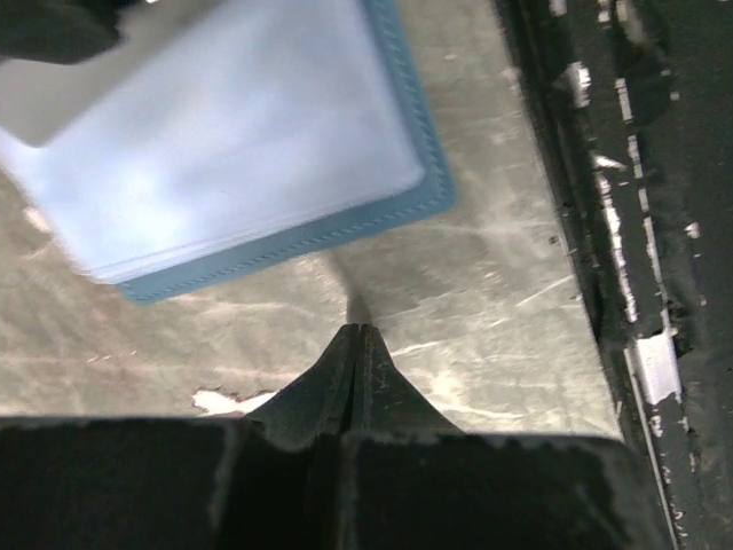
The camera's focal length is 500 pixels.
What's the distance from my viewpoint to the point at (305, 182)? 12.6 centimeters
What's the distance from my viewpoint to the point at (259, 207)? 13.1 centimeters
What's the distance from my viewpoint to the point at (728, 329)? 14.0 centimeters
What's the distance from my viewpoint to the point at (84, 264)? 14.9 centimeters
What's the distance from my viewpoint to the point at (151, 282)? 14.9 centimeters
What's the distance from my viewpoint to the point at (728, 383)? 15.0 centimeters
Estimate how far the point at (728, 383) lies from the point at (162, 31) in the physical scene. 18.5 centimeters
